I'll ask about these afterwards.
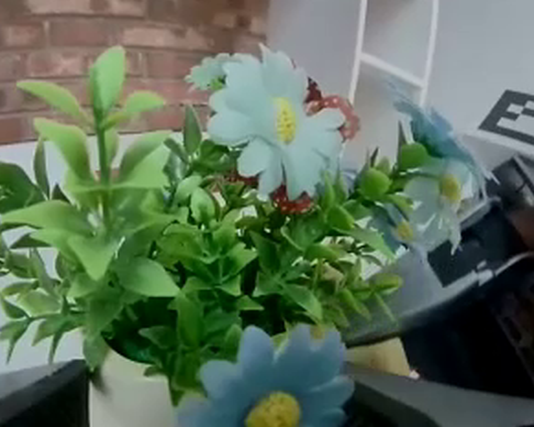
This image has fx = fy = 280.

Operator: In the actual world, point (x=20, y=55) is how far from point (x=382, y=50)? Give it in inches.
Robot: 30.9 inches
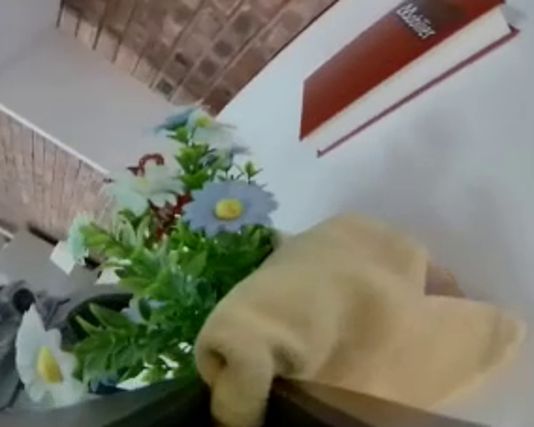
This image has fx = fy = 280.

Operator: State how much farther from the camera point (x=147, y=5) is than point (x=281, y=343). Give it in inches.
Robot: 15.6 inches
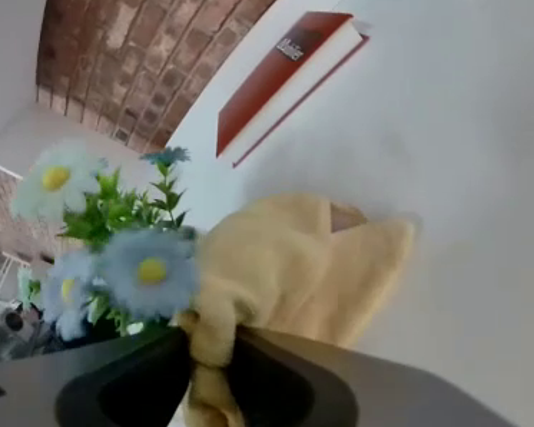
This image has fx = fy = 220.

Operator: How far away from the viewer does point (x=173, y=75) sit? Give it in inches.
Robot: 18.2 inches
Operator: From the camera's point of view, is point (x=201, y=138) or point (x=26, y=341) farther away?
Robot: point (x=201, y=138)
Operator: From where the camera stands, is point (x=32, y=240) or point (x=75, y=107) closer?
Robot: point (x=75, y=107)
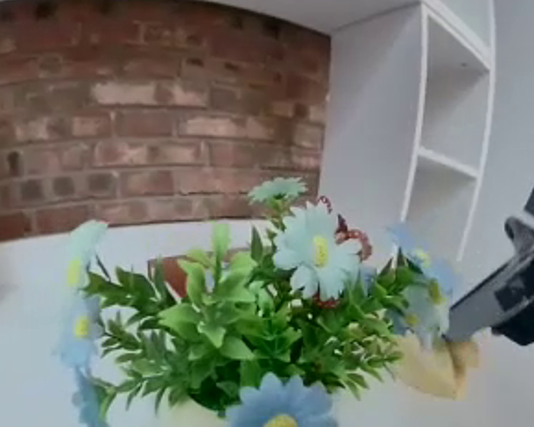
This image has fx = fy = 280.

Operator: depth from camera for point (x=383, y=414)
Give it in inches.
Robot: 8.1 inches
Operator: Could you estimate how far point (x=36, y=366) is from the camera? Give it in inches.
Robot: 7.7 inches
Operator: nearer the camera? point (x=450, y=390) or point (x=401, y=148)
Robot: point (x=450, y=390)
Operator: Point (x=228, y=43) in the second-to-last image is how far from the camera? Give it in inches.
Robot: 16.6 inches
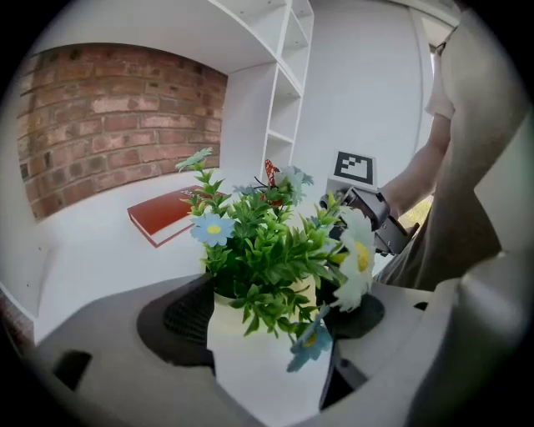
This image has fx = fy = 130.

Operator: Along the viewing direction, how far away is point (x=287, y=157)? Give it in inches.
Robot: 25.7 inches
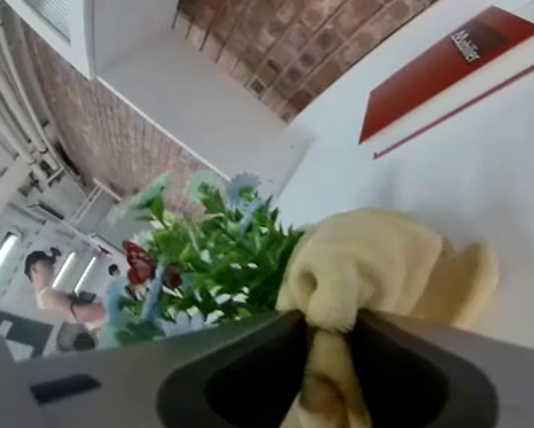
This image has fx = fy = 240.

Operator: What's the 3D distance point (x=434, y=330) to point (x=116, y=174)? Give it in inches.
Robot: 105.3 inches
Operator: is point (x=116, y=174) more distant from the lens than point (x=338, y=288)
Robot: yes
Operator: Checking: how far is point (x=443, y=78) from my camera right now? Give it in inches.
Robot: 8.1 inches
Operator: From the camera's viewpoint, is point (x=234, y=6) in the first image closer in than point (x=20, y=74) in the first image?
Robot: no
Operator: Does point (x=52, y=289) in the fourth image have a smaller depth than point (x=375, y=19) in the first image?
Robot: yes
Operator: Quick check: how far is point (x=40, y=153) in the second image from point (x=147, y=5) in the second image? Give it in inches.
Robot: 36.2 inches
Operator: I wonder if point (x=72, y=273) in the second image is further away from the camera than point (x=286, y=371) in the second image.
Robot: yes
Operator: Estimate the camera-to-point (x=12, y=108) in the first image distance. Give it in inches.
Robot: 13.9 inches
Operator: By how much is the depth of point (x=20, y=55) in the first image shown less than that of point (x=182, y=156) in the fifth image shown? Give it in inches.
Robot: 4.4 inches
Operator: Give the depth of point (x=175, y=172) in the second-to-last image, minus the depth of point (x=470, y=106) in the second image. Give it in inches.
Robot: 8.8 inches
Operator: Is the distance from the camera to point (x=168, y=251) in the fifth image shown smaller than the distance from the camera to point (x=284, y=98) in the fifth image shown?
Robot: yes
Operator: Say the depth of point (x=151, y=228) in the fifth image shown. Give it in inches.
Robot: 7.8 inches
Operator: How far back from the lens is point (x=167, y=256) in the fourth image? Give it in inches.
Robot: 19.7 inches
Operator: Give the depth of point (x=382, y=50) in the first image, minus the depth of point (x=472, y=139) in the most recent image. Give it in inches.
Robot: 18.3 inches
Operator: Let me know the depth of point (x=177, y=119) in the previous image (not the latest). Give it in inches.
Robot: 14.0 inches
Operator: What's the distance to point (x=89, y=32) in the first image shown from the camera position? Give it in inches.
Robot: 15.6 inches
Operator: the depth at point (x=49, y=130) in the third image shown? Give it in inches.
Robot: 14.6 inches
